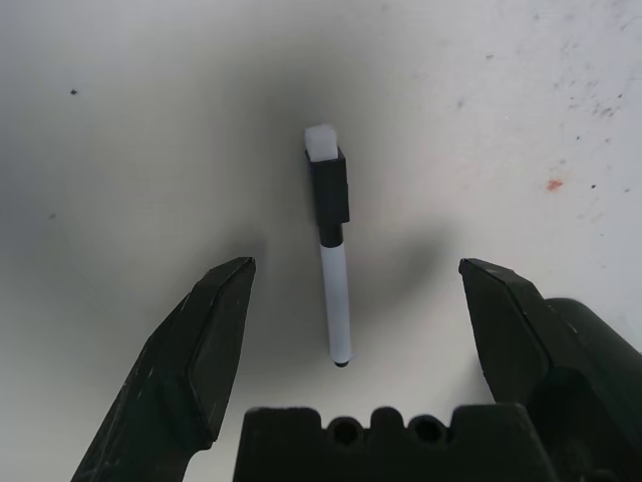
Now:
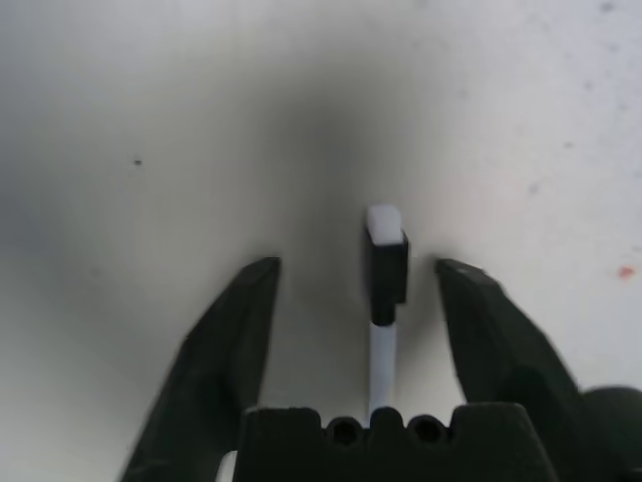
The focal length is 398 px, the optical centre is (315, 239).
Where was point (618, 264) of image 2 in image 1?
[547, 178]
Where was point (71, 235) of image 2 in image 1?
[21, 174]
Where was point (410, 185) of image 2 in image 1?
[344, 105]
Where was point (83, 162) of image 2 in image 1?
[22, 97]
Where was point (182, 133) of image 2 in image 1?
[117, 62]
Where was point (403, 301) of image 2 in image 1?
[348, 220]
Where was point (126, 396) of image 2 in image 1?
[98, 337]
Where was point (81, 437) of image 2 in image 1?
[60, 382]
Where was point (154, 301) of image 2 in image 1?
[113, 238]
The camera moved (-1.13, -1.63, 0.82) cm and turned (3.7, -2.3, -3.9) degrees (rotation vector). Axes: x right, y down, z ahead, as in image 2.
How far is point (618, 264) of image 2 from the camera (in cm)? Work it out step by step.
In image 1: (547, 178)
Lens distortion: small
Without the rotation = (547, 178) rotated by (-3.7, 2.3, 3.9) degrees = (570, 220)
Disparity in x = 570 − 618 = -48 px
Pixels from centre = 570 − 315 = 255 px
Depth = (focal length × move right − pixels from centre × move ahead) / disparity = (398 × (-1.13) − 255 × 0.82) / (-48) = (-449.74 − 209.1) / (-48) = -658.84 / (-48) = 13.7 cm
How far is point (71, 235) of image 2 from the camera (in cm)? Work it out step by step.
In image 1: (21, 174)
Lens distortion: small
Without the rotation = (21, 174) rotated by (-3.7, 2.3, 3.9) degrees = (52, 183)
Disparity in y = 183 − 235 = -52 px
Pixels from centre = 183 − 239 = -56 px
Depth = (focal length × move down − pixels from centre × move ahead) / disparity = (398 × (-1.63) − (-56) × 0.82) / (-52) = (-648.74 − (-45.92)) / (-52) = -602.82 / (-52) = 11.6 cm
